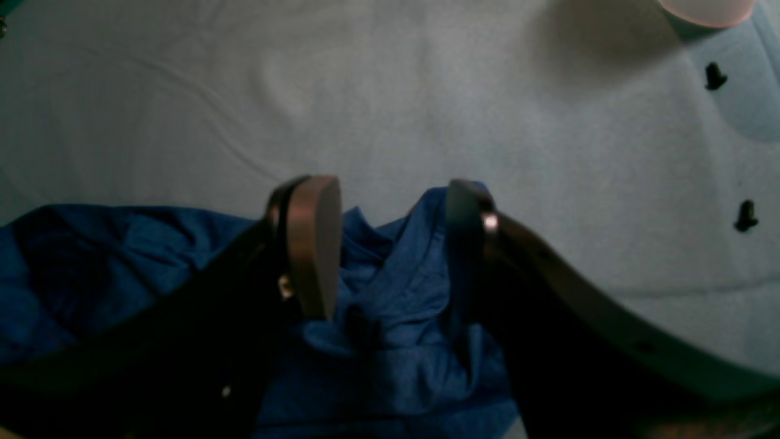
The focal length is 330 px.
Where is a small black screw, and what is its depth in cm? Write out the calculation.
Position in the image: (746, 221)
Edge pixels: (743, 231), (753, 202)
Span in the image = √((753 - 743)² + (231 - 202)²) = 31 px
Physical span ≈ 1.7 cm
Distance = focal length × physical span / span in the image = 330 × 1.7 / 31 = 18.1 cm
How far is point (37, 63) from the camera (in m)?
0.296
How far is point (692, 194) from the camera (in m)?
0.189
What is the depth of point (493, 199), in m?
0.206
